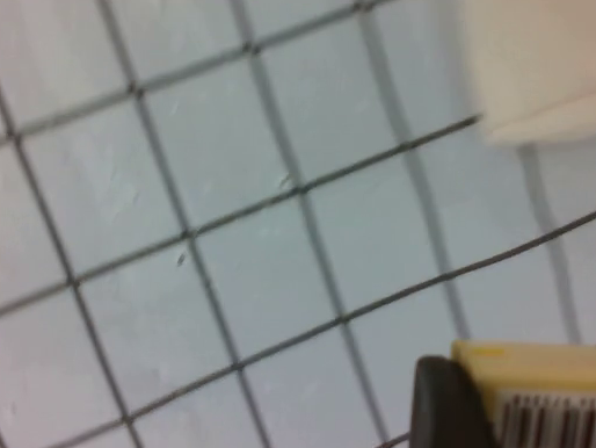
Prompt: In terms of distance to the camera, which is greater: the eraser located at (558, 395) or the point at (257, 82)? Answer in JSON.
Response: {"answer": "point at (257, 82)"}

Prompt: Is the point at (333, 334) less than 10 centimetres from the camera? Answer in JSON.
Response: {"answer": false}

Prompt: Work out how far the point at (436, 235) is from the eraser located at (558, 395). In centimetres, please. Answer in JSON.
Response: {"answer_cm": 15.4}

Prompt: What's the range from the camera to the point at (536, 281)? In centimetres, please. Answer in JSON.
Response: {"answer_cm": 26.9}

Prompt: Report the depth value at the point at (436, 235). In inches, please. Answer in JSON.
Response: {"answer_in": 10.2}

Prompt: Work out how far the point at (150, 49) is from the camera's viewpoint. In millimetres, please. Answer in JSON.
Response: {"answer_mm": 239}

